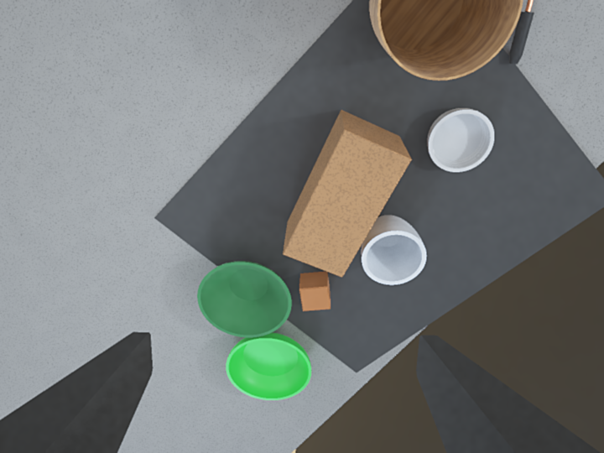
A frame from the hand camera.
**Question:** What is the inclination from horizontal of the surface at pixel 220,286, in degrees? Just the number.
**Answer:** 44

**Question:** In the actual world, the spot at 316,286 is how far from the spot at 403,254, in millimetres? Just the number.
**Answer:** 93

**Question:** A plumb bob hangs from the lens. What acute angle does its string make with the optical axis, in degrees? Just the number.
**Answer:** 29

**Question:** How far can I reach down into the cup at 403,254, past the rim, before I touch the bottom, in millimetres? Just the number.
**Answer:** 48

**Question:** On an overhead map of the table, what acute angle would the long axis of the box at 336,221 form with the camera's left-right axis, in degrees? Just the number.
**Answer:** 67

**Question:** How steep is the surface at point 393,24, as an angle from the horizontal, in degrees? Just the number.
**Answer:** 0

